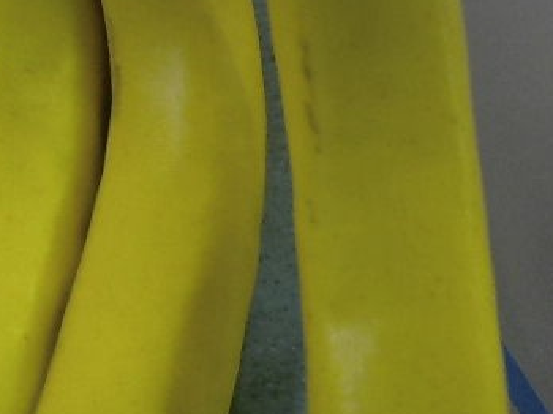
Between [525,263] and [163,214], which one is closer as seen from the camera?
[163,214]

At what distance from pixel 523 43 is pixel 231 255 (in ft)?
0.67

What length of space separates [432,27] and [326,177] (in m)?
0.03

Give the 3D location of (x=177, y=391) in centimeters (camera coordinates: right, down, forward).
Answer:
(-1.8, 3.4, 13.9)

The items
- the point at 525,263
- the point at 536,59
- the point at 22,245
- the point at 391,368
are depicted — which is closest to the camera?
the point at 391,368

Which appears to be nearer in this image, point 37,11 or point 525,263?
point 37,11

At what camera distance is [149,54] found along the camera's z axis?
0.491 ft

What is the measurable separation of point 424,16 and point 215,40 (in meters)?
0.04

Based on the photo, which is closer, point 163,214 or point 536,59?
point 163,214

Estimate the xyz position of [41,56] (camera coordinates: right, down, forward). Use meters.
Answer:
(-0.047, -0.031, 0.157)

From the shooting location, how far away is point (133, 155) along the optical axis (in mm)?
147

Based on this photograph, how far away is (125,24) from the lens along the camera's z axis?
152 millimetres

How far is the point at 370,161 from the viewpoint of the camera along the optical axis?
0.432ft

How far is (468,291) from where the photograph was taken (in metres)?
0.13

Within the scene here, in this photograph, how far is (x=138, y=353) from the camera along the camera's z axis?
0.14m

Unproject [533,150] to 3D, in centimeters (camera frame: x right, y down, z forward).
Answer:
(10.3, -2.3, 28.5)

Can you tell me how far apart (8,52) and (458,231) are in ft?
0.32

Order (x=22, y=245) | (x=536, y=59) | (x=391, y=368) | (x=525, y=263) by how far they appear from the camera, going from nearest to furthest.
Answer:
(x=391, y=368), (x=22, y=245), (x=525, y=263), (x=536, y=59)

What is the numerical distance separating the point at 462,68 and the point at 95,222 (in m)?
0.08

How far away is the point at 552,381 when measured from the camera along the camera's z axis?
0.850 ft

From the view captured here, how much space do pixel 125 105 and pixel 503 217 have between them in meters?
0.17

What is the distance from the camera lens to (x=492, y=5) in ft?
0.99

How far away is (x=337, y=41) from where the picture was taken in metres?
0.13
